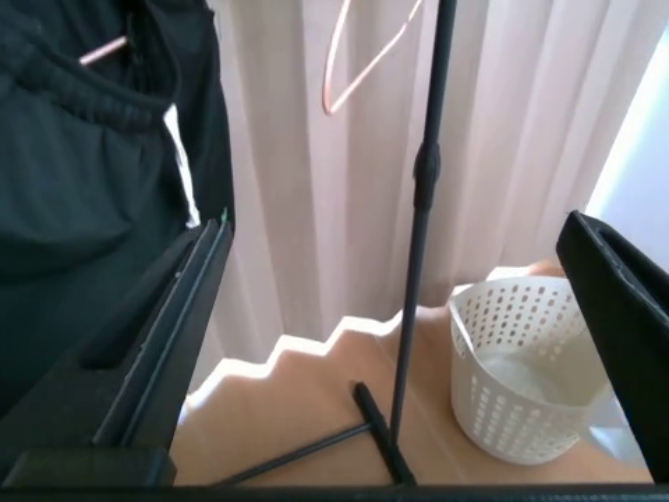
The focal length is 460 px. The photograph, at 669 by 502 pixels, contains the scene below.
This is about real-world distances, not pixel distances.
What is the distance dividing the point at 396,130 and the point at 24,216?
80.3 centimetres

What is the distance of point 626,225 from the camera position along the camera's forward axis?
1385mm

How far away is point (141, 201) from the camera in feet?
1.58

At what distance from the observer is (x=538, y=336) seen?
122.6 cm

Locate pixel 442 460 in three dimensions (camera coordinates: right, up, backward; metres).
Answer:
(0.263, -0.515, -1.095)

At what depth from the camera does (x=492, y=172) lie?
1235 mm

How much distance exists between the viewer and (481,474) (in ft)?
3.50

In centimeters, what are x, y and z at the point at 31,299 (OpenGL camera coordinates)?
(-26.2, -4.2, -40.4)

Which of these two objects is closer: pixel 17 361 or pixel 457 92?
pixel 17 361

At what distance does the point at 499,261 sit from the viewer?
149.6 centimetres

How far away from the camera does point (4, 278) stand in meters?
0.38

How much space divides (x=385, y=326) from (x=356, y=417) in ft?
1.06

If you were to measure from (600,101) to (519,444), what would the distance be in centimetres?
93.3

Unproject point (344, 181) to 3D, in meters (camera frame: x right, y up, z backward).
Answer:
(0.024, 0.168, -1.113)

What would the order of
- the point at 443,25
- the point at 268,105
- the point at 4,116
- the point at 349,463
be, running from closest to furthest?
the point at 4,116
the point at 443,25
the point at 268,105
the point at 349,463

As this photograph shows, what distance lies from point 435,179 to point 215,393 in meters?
0.92

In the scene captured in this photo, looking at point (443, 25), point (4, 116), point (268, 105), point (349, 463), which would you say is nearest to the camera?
point (4, 116)

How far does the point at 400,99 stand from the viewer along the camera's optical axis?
0.99 meters

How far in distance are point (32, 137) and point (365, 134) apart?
0.74 m

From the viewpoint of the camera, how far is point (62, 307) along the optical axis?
16.99 inches

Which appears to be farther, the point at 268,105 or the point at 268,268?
the point at 268,268

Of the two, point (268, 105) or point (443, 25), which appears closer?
point (443, 25)

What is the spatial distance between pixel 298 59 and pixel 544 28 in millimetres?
592
